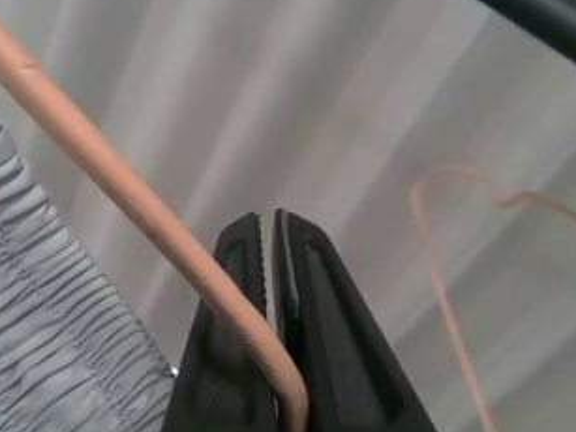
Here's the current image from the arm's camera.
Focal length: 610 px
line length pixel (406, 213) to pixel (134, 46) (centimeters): 58.2
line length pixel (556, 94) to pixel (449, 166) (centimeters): 17.3
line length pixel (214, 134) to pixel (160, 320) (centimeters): 42.3
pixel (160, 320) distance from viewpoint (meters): 1.269
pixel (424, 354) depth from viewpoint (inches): 42.7
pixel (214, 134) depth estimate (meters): 1.124
